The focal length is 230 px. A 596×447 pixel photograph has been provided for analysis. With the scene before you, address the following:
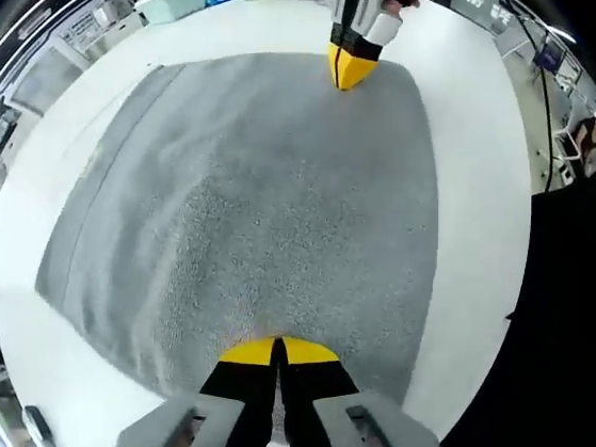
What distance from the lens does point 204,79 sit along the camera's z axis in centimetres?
20.3

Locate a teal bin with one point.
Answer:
[174, 0]

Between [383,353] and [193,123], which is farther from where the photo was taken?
[193,123]

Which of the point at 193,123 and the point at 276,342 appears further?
the point at 193,123

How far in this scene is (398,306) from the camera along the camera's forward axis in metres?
0.116

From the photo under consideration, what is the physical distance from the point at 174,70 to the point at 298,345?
0.345 metres

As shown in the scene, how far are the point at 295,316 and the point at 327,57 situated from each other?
265 millimetres

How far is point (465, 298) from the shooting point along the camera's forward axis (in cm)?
12.1

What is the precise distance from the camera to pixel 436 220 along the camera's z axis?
13.8 centimetres

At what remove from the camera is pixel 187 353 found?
104 millimetres

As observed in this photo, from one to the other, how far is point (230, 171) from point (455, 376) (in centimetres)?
21.8

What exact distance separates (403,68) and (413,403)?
334mm

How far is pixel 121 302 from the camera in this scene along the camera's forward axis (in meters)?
0.116

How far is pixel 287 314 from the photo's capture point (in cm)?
11.7

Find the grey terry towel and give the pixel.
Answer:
[253, 201]

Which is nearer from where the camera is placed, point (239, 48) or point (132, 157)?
point (132, 157)

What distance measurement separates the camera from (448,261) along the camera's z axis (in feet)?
0.430

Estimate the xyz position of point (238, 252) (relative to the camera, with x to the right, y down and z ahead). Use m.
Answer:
(-0.036, 0.017, 0.132)

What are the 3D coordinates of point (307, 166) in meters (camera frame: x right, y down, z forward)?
(0.007, -0.039, 0.151)
